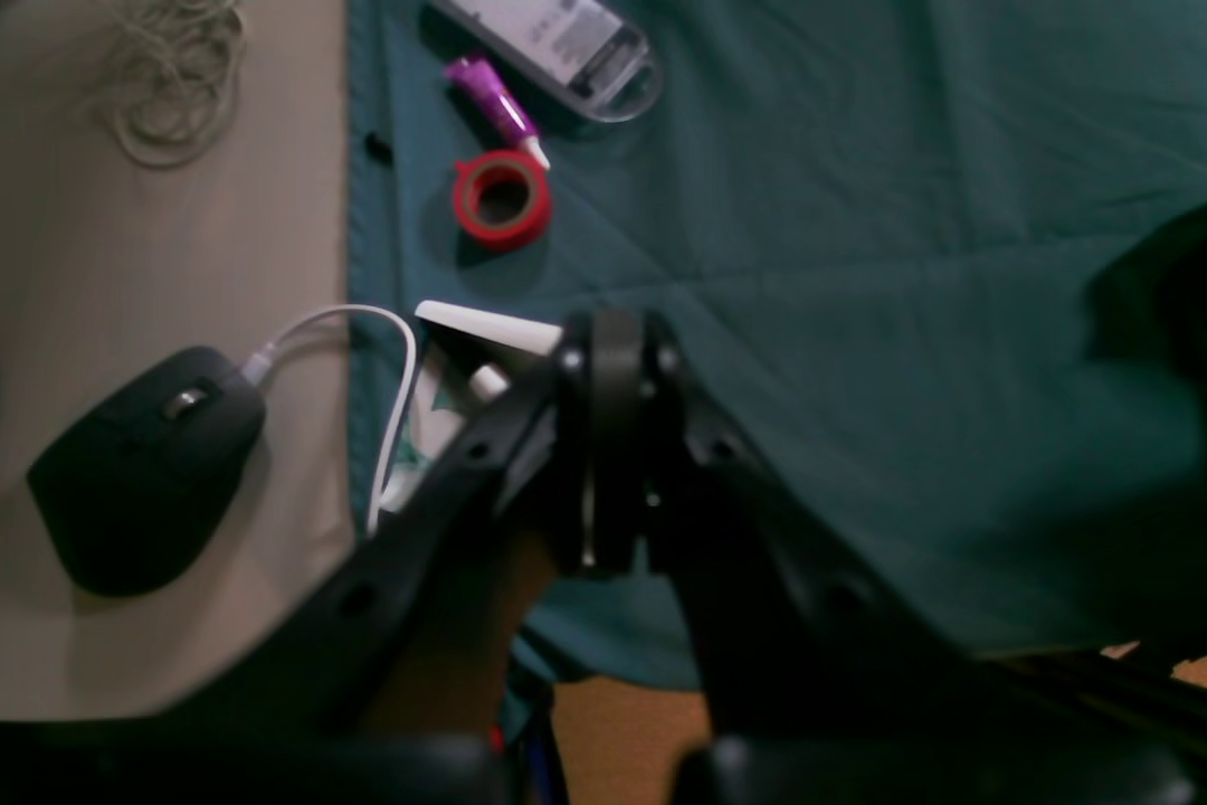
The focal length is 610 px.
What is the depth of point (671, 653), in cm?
26.6
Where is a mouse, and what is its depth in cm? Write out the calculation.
Pixel: (148, 464)
Edges: (100, 402), (212, 531)
Size in pixels = √((212 - 100)² + (531 - 402)²) = 171 px
True size ≈ 7.7 cm
Distance = focal length · true size / size in pixels = 610 · 7.7 / 171 = 27.5 cm
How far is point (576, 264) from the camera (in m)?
0.30
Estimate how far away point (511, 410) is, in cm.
9.3
